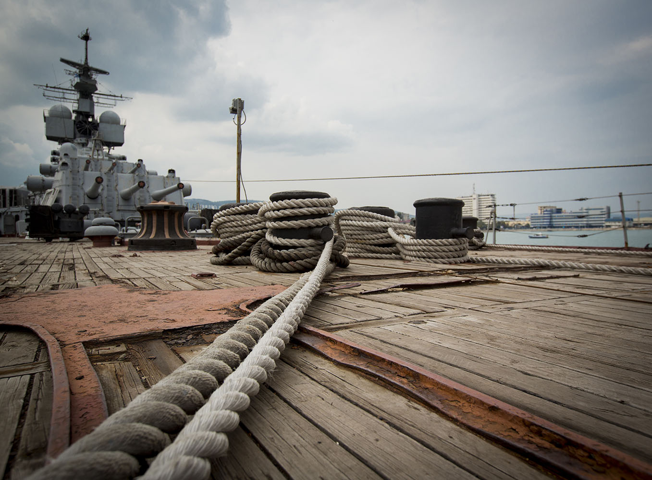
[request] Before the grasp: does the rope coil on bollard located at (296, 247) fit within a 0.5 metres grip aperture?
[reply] No.
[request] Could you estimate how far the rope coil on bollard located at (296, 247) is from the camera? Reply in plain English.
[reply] I'd estimate 4.7 metres.
